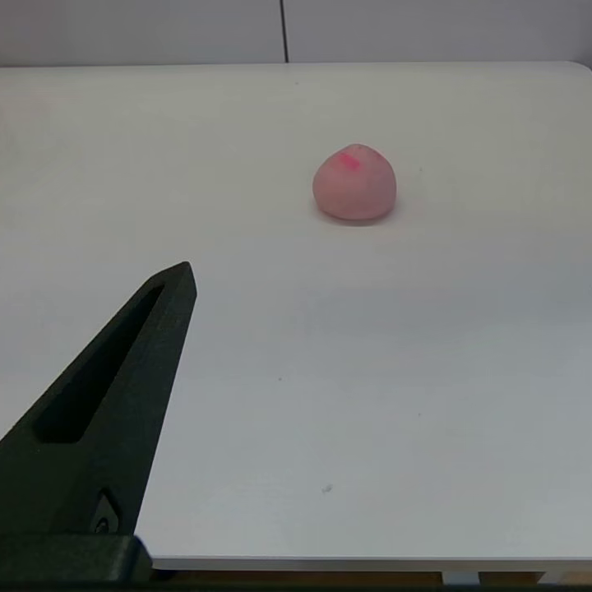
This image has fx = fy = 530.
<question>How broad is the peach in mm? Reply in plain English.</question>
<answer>The breadth of the peach is about 65 millimeters.</answer>
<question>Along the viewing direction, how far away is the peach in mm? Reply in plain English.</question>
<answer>The distance from the camera to the peach comes out to 394 millimeters.</answer>
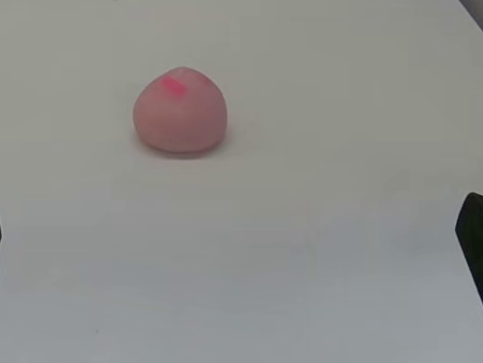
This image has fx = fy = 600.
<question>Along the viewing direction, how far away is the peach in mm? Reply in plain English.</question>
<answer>The distance from the camera to the peach comes out to 395 millimeters.</answer>
